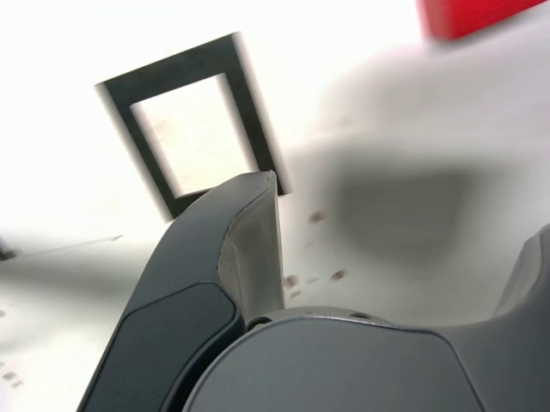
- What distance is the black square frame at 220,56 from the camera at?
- 19.6 centimetres
